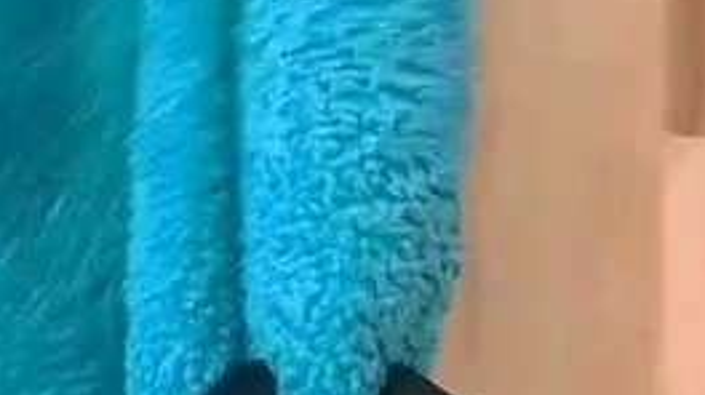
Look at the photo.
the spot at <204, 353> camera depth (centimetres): 10.4
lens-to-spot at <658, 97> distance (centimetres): 17.3
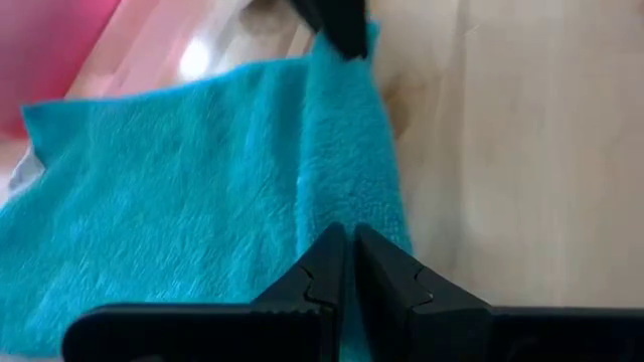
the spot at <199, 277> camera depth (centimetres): 12.6
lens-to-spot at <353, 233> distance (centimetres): 10.8
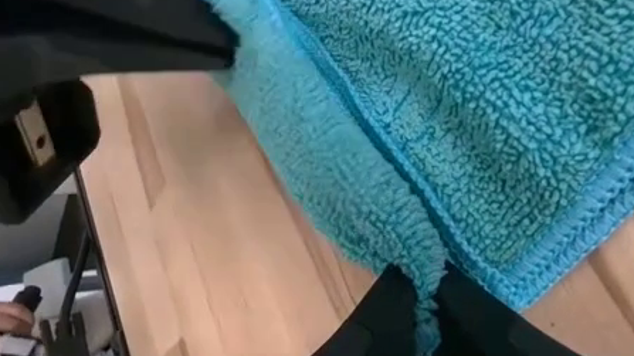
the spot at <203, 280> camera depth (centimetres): 22.4
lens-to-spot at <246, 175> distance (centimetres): 18.8
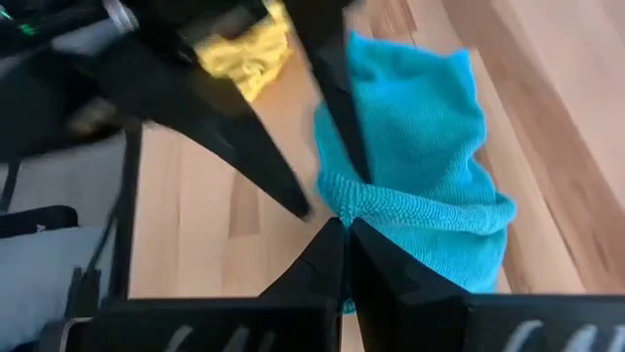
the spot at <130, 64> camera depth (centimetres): 11.1
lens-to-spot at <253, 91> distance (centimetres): 32.7
